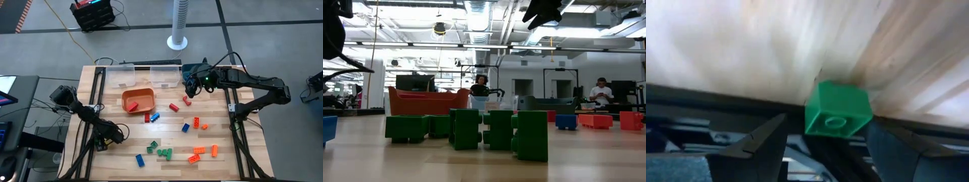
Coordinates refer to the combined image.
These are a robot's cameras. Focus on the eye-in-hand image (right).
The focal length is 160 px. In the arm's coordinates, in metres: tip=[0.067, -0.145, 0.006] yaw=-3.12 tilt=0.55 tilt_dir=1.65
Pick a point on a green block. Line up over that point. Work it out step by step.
Green block: pixel (837, 110)
Spot straight below the gripper: (824, 121)
Gap right in the image ≈ 0.006 m
Gap up in the image ≈ 0.025 m
Image right, in the arm's axes = (cos(yaw), sin(yaw)) = (cos(-3.12), sin(-3.12)) = (-1.000, -0.022)
Image up, in the arm's axes = (-sin(yaw), cos(yaw)) = (0.022, -1.000)
Move = gap right * image right + gap up * image up = 0.006 * (-1.000, -0.022) + 0.025 * (0.022, -1.000) = (-0.005, -0.025) m
New position = tip + move = (0.067, -0.145) + (-0.005, -0.025) = (0.062, -0.170) m
Distance to move = sqrt((-0.005)^2 + (-0.025)^2) = 0.025 m
Lined up already (within 0.02 m)? 0.025 >= 0.02, so no
